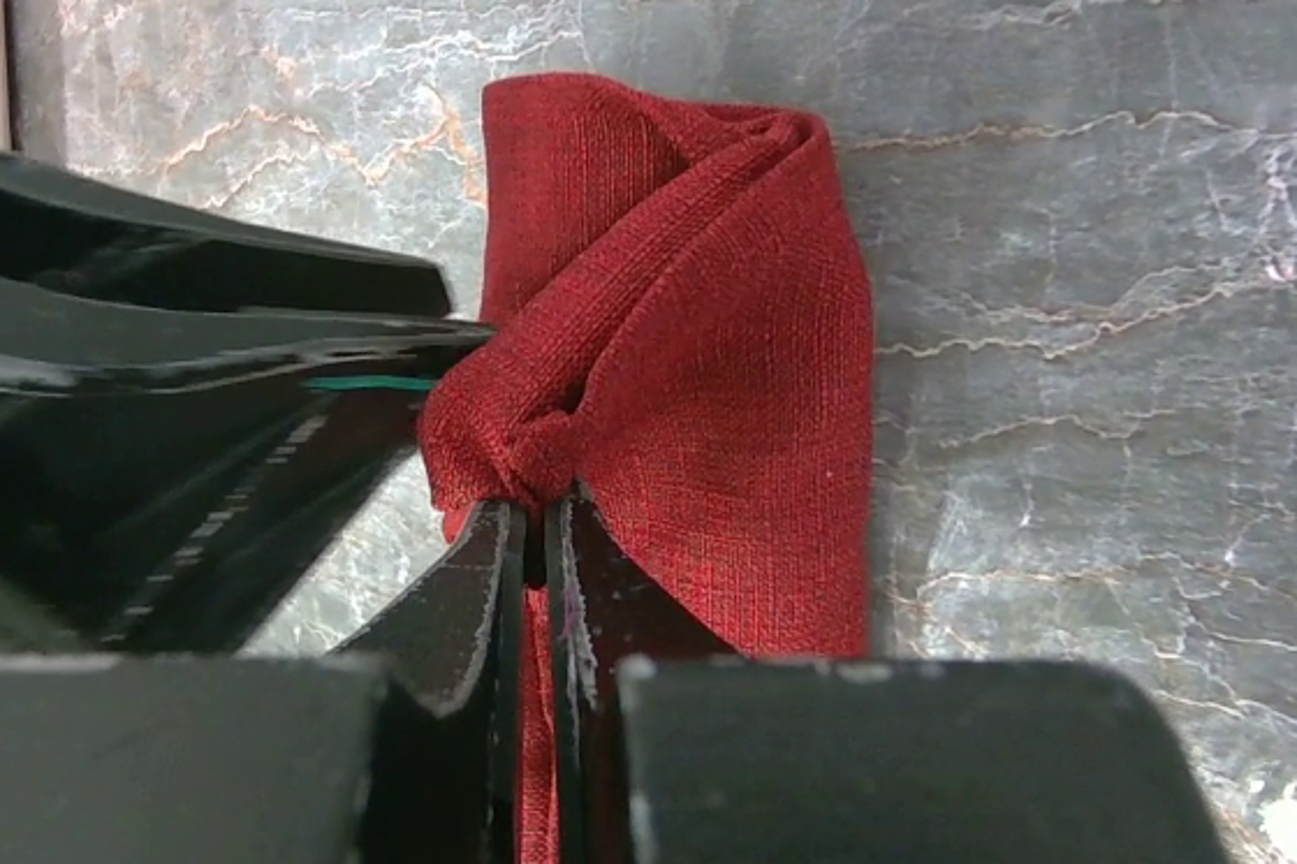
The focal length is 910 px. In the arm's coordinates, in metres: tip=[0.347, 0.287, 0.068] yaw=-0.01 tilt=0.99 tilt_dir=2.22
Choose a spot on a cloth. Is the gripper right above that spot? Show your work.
Cloth: pixel (677, 357)
Going straight down, the gripper lands at: (622, 466)
Gap right in the picture: about 0.022 m
Gap up in the picture: about 0.023 m
Picture right, in the arm's axes = (cos(yaw), sin(yaw)) = (cos(-0.01), sin(-0.01)) = (1.000, -0.010)
Picture up, in the arm's axes = (-sin(yaw), cos(yaw)) = (0.010, 1.000)
Move = gap right * picture right + gap up * picture up = 0.022 * (1.000, -0.010) + 0.023 * (0.010, 1.000) = (0.022, 0.023) m
Target = tip + move = (0.347, 0.287) + (0.022, 0.023) = (0.369, 0.310) m
Length of the move = sqrt(0.022^2 + 0.023^2) = 0.032 m
Lined up (within 0.02 m)? 0.032 >= 0.02, so no
